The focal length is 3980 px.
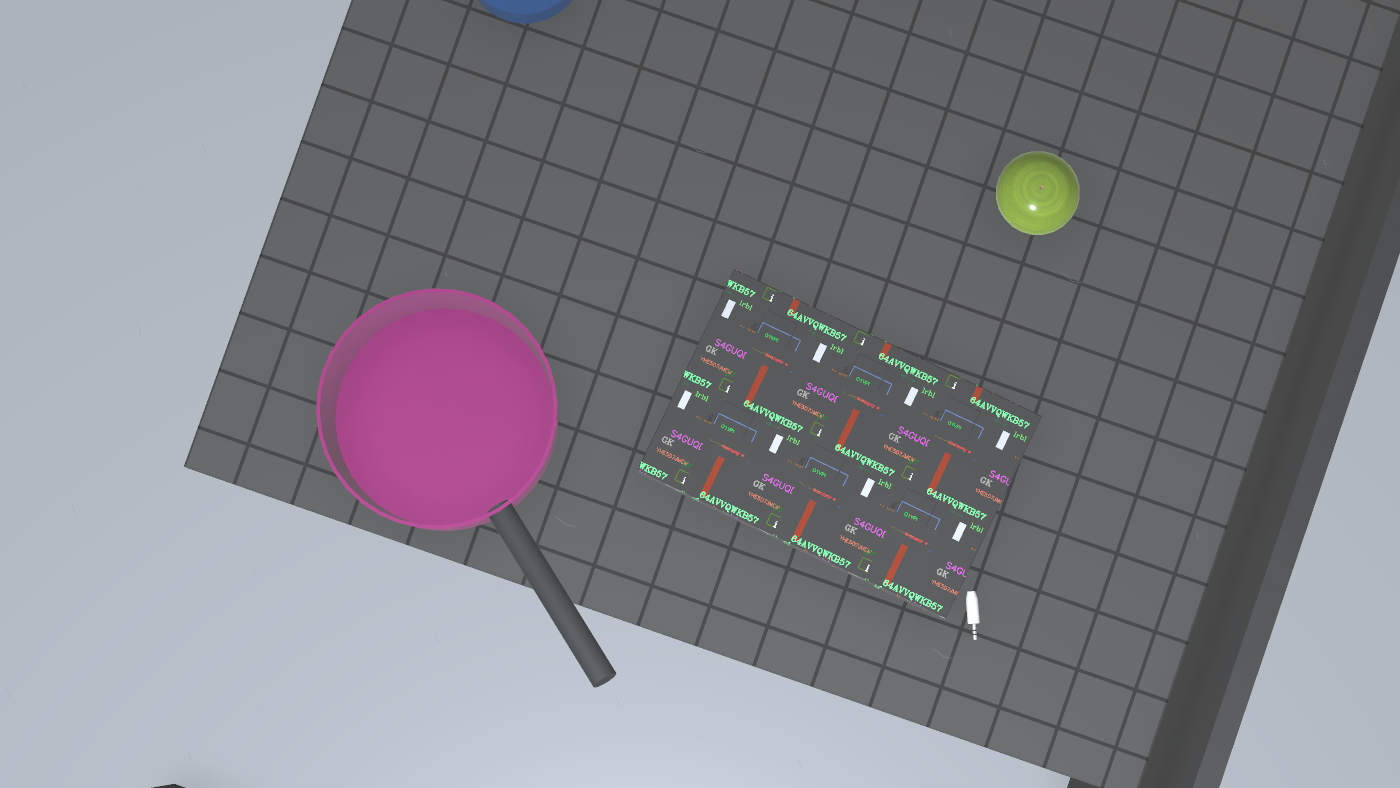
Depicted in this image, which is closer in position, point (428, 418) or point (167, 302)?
point (428, 418)

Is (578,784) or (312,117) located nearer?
(312,117)

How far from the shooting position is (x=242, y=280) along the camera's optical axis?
4.25m

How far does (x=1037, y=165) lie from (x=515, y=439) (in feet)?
1.65

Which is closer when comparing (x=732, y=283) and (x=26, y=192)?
(x=732, y=283)

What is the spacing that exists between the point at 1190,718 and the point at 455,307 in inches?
28.21

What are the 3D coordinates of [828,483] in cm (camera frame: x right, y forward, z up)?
(10.8, 335.8, -7.5)

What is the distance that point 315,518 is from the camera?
166.41 inches

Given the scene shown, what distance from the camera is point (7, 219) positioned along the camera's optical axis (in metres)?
4.25

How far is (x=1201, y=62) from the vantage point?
135.36 inches

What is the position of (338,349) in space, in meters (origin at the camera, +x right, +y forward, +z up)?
(-0.301, 3.312, 0.037)

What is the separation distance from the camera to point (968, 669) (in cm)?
339.8

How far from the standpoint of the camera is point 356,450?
3.41 m

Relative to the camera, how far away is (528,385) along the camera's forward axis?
11.195ft

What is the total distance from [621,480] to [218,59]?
1056 millimetres

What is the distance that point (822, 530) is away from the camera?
3.35 metres

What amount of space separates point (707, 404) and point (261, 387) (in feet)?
1.27
